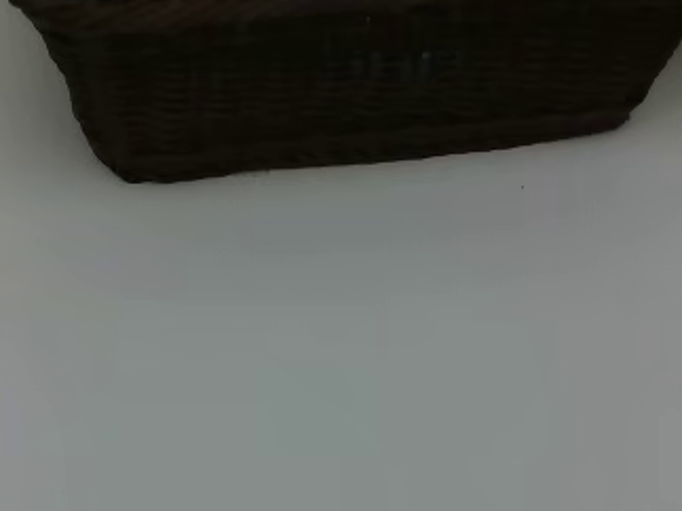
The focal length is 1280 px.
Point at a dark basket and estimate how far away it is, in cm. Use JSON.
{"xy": [406, 58], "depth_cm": 46.2}
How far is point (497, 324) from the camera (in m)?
0.46
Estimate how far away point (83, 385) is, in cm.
43.8
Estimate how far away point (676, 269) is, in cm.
48.1
